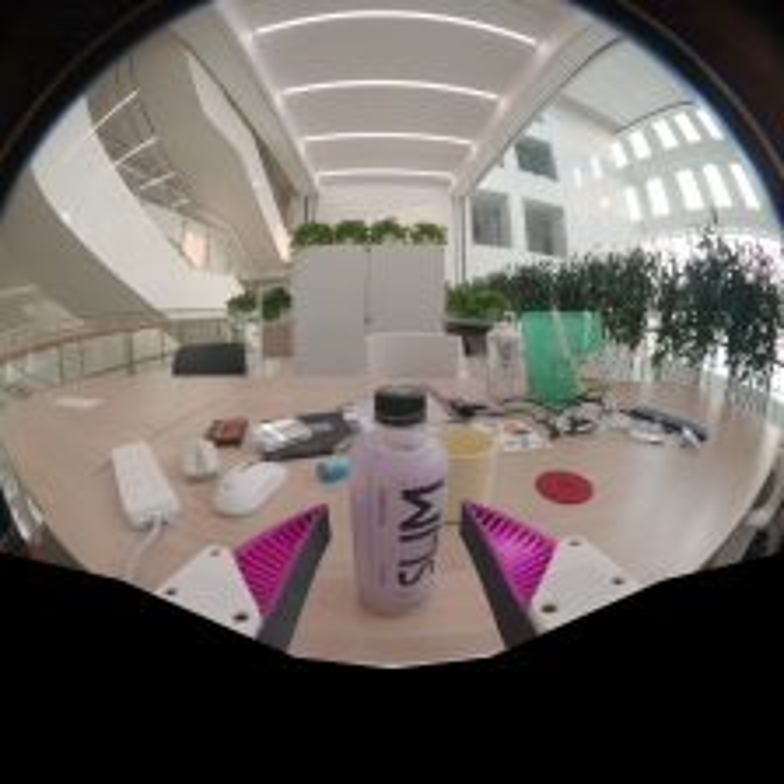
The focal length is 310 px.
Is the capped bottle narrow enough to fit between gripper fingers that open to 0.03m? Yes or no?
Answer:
no
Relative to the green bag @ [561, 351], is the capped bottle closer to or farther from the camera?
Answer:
closer
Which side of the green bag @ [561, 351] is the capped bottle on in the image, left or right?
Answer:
left
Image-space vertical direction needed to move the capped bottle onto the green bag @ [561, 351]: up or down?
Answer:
up
